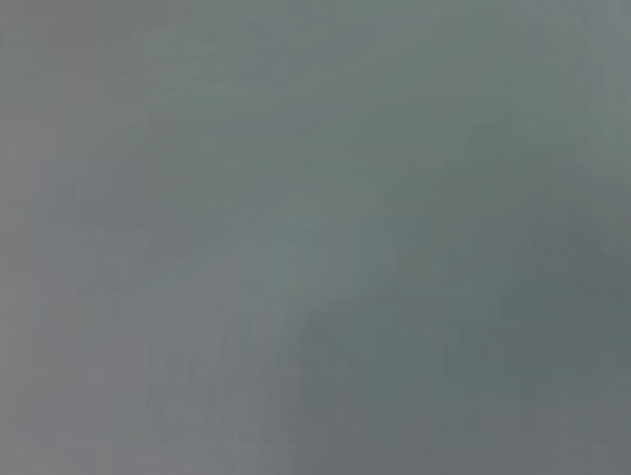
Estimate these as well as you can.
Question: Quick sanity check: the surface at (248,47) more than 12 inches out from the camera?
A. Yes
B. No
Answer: B.

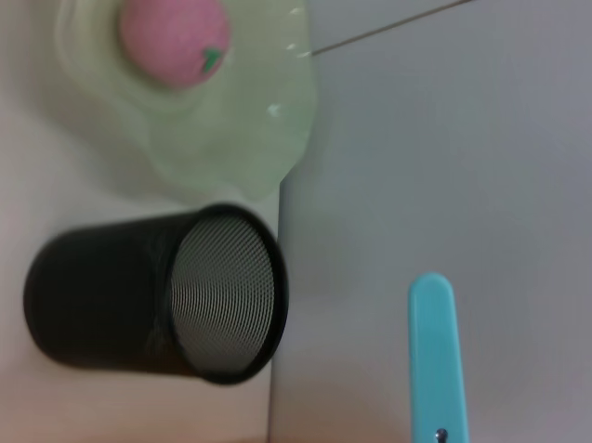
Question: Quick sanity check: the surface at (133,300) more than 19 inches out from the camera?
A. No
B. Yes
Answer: A.

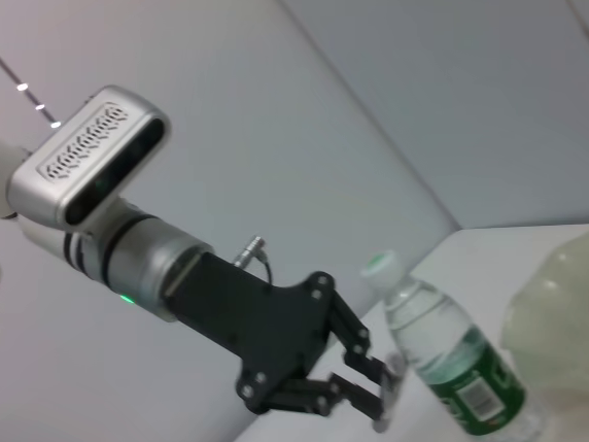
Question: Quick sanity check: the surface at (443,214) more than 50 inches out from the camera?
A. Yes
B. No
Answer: B.

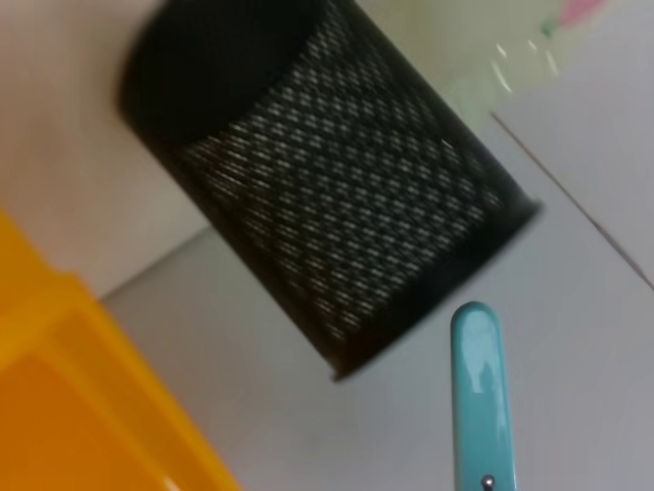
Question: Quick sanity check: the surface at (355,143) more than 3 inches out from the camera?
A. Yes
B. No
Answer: A.

